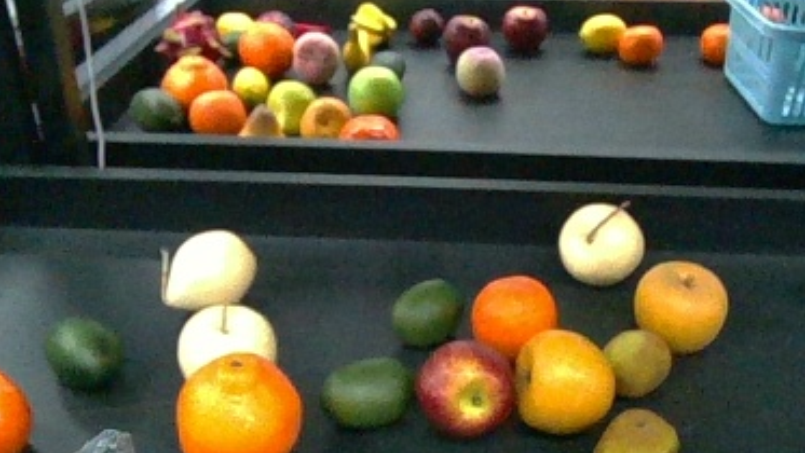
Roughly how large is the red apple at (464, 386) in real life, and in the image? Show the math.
Actual span ≈ 7.9 cm
Opposite edges: (431, 353), (501, 423)
Apparent span = sqrt((501 - 431)^2 + (423 - 353)^2) = 99 px
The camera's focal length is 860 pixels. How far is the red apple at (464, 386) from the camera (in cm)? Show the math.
Depth = focal length * actual span / apparent span = 860 * 7.9 / 99 = 68.6 cm
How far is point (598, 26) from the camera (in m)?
1.73
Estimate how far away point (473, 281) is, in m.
0.92
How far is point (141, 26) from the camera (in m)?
1.61
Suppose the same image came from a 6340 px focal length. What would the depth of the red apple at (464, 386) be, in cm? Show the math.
Depth = focal length * actual span / apparent span = 6340 * 7.9 / 99 = 505.9 cm
